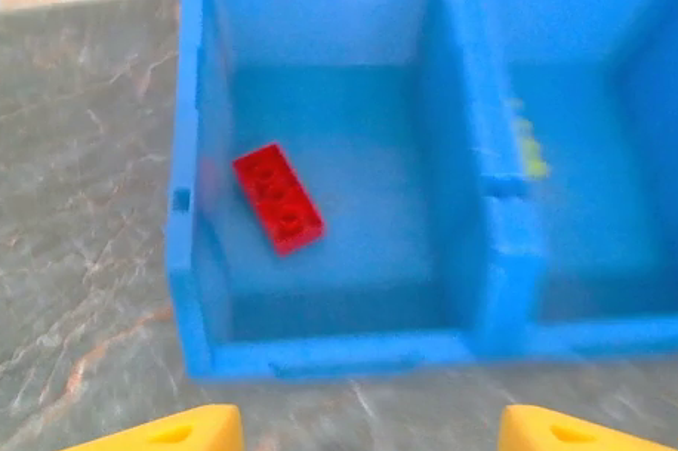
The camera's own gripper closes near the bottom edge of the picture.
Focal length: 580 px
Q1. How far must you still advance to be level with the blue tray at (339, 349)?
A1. about 15.9 centimetres

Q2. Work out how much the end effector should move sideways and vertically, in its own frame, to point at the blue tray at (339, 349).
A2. 1.4 centimetres to the left; 11.1 centimetres down

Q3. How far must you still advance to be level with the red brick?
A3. about 25.2 centimetres

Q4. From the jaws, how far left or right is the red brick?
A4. 5.6 centimetres to the left

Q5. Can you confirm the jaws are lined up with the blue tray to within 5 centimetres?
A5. no

